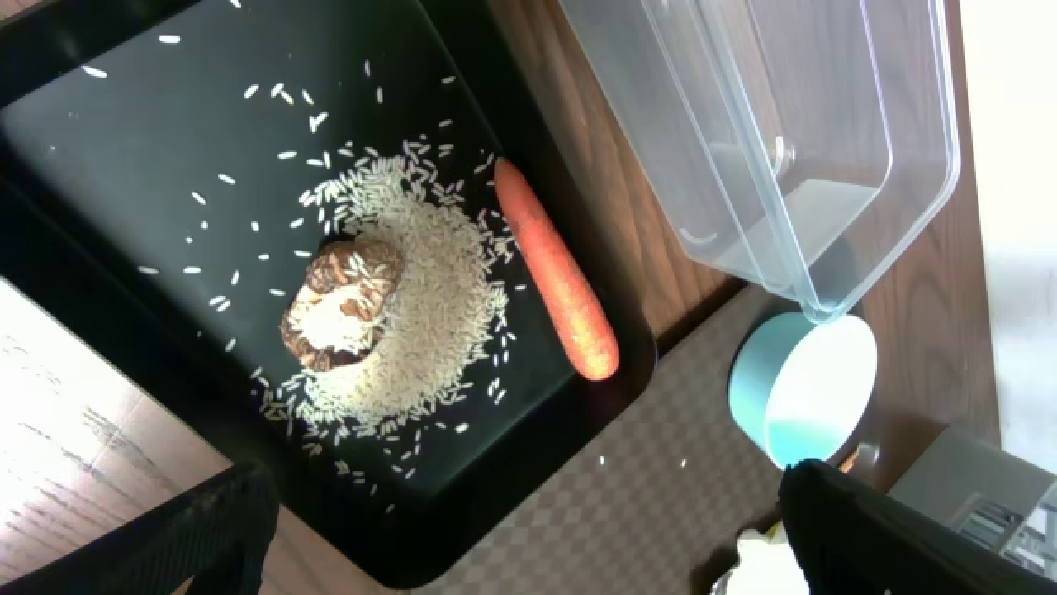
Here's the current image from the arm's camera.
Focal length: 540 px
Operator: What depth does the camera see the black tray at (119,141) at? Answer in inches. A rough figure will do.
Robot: 8 inches.
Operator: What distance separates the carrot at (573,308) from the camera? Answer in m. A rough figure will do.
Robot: 0.29 metres.
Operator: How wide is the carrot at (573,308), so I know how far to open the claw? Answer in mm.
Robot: 22 millimetres.
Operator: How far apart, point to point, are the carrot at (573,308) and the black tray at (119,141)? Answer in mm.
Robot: 207 millimetres.
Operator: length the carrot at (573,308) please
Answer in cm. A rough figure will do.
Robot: 13 centimetres.
